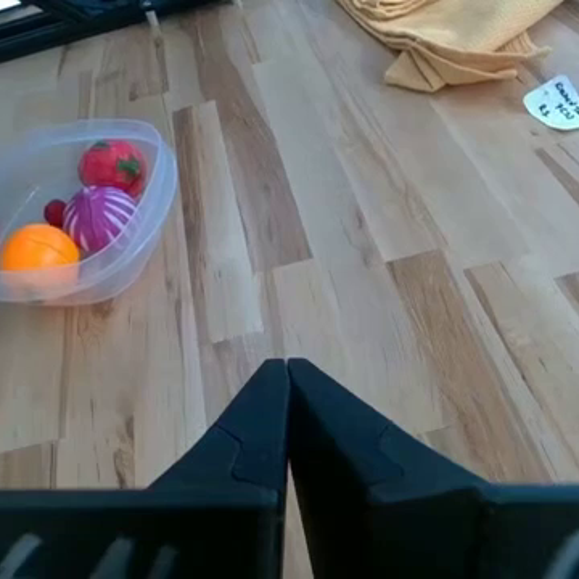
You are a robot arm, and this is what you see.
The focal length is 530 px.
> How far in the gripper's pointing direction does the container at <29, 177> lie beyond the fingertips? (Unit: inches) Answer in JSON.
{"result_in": 13.5}
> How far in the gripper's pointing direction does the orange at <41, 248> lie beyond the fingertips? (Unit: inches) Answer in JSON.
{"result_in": 9.3}
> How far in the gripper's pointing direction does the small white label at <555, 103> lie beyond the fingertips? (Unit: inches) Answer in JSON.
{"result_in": 13.6}
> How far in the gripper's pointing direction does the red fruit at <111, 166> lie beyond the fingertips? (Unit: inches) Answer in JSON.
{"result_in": 12.2}
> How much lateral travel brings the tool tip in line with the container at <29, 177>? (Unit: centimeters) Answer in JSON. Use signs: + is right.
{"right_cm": -18.7}
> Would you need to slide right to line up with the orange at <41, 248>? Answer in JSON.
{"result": false}
